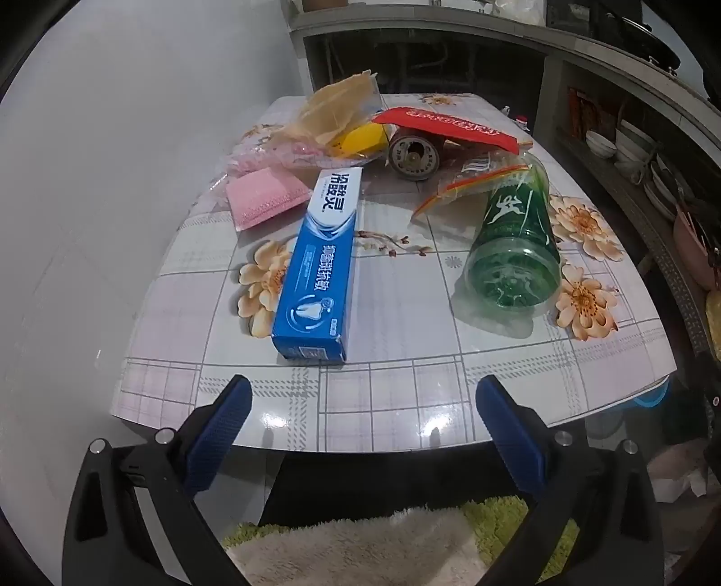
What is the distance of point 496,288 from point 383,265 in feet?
0.313

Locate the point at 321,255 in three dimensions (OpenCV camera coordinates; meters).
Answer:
(-0.029, -0.034, 0.199)

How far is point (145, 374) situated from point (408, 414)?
22.3cm

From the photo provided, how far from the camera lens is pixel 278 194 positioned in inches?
10.12

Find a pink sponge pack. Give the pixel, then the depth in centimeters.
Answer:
[266, 195], 25.7 centimeters

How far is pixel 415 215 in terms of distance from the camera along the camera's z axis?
0.861ft

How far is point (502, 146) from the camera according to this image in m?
0.186

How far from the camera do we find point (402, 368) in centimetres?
18.0

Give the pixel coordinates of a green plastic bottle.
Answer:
(514,243)

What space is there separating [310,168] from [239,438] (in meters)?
0.260

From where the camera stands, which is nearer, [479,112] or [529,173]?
[529,173]

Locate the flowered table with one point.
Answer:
(405, 387)

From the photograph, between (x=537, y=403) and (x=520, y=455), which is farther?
(x=537, y=403)

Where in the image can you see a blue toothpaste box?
[315,266]

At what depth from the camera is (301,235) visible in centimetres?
21.3

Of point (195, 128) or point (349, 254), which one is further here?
point (195, 128)

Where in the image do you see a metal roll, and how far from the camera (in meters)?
(414,155), 0.271 meters

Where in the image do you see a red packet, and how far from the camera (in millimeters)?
[445, 123], 215 millimeters

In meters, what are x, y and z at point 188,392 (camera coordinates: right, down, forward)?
(-0.134, 0.070, 0.177)

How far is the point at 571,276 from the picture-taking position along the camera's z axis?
0.679 feet

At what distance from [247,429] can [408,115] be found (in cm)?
30.3

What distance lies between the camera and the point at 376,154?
0.274 m

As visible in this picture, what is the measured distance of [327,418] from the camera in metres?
0.165
